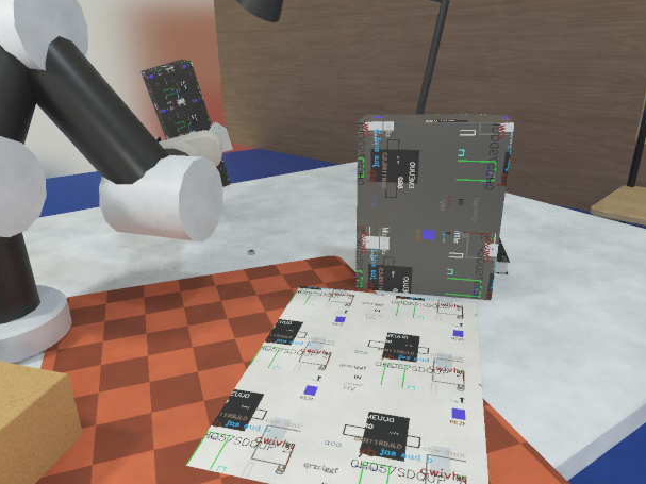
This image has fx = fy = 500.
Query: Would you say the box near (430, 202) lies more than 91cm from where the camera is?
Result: Nope
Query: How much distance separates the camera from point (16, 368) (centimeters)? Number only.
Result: 36.9
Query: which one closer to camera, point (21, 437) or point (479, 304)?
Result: point (21, 437)
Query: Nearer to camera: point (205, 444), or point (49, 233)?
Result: point (205, 444)
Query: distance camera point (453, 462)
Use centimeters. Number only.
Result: 35.9
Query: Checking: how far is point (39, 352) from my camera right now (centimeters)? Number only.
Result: 48.6
